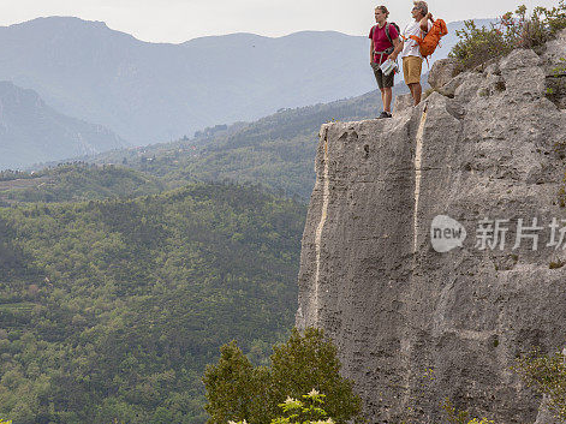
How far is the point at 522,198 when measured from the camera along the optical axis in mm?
13697

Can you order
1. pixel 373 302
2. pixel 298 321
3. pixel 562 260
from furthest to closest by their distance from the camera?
pixel 298 321, pixel 373 302, pixel 562 260

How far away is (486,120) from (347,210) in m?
3.74

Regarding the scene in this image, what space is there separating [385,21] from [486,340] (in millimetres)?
7955

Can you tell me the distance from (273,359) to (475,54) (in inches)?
346

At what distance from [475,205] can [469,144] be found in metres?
1.39

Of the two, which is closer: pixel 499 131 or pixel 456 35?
pixel 499 131

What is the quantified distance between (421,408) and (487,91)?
711 cm

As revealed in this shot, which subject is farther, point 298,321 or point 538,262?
point 298,321

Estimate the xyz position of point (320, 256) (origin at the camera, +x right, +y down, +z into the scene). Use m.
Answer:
(0.92, 1.13, 16.50)

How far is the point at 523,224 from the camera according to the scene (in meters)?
13.6

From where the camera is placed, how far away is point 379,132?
15.7 m

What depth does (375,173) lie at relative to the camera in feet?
51.5

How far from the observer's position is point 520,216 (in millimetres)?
13666

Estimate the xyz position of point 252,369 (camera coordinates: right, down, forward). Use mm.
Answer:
(-706, 3670, 14963)

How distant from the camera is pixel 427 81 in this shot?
18.1 meters

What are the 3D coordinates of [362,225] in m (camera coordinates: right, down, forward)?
(1.88, 0.33, 15.78)

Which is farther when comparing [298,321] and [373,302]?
[298,321]

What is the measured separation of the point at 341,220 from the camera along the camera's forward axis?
16222 millimetres

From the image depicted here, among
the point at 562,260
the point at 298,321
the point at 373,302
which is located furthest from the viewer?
the point at 298,321

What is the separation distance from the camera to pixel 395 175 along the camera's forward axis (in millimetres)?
15387

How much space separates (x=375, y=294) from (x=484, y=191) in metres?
3.38

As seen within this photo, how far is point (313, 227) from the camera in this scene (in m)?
17.3
